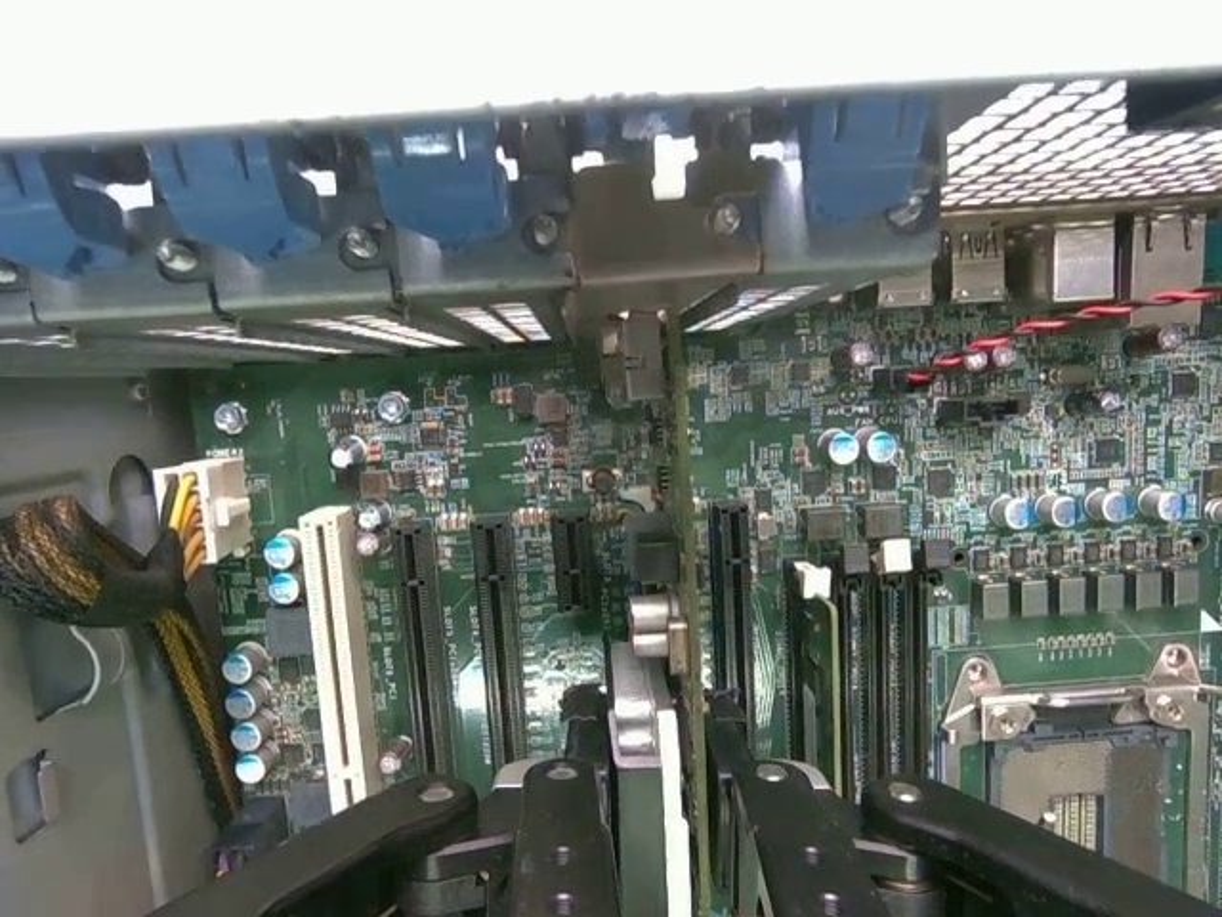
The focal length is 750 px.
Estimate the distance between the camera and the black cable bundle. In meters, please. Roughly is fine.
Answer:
roughly 0.13 m
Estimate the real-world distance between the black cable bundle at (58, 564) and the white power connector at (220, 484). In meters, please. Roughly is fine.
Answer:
roughly 0.05 m
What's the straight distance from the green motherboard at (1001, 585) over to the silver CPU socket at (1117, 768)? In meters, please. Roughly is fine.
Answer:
roughly 0.07 m
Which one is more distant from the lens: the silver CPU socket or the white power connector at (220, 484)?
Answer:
the silver CPU socket
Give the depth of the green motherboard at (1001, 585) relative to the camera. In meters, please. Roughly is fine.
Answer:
roughly 0.19 m
